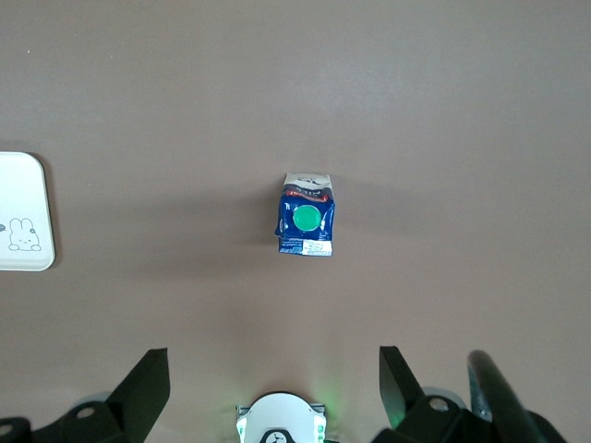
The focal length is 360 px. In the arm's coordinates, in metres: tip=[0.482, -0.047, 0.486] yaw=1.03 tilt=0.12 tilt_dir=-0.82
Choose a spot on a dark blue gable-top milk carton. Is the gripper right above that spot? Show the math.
Dark blue gable-top milk carton: at (307, 205)
Where the gripper would land: (293, 217)
Offset right in the image ≈ 0.017 m
Offset up in the image ≈ 0.014 m
Image right, in the arm's axes = (cos(yaw), sin(yaw)) = (cos(1.03), sin(1.03)) = (0.515, 0.857)
Image up, in the arm's axes = (-sin(yaw), cos(yaw)) = (-0.857, 0.515)
Move = offset right × image right + offset up × image up = 0.017 × (0.515, 0.857) + 0.014 × (-0.857, 0.515) = (-0.003, 0.022) m
Goal = tip + move = (0.482, -0.047) + (-0.003, 0.022) = (0.479, -0.025) m
Distance to move = √((-0.003)² + 0.022²) = 0.022 m
Lined up (within 0.02 m)? 0.022 ≥ 0.02, so no
